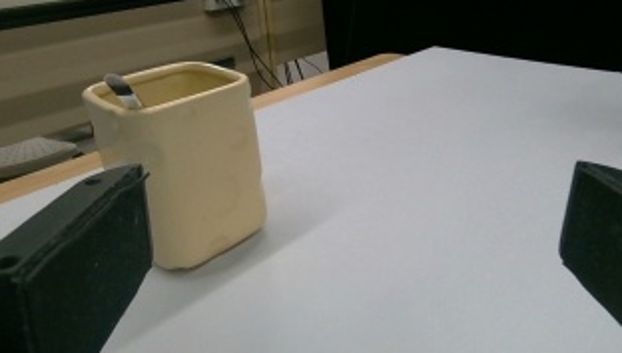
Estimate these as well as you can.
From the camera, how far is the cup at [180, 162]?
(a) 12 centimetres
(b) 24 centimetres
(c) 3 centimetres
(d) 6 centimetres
(b)
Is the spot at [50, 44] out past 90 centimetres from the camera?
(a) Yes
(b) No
(a)
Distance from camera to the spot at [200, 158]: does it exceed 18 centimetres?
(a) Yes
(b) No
(a)
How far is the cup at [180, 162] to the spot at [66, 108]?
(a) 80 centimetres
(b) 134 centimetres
(b)
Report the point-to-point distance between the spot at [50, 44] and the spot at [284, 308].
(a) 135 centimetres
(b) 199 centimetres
(a)
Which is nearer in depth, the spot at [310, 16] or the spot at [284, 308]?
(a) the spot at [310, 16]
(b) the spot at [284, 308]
(b)
